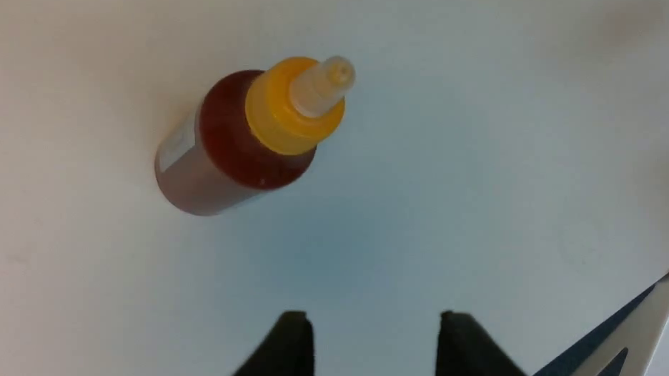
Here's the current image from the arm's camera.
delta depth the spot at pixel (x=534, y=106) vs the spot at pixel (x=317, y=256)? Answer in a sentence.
My estimate is 10.8 cm.
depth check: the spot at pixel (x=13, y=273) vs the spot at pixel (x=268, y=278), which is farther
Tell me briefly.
Probably the spot at pixel (x=268, y=278).
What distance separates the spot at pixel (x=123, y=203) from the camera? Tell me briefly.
Roughly 31.1 cm from the viewpoint.
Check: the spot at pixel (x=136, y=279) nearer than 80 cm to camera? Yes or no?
yes
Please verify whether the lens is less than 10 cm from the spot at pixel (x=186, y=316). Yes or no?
no
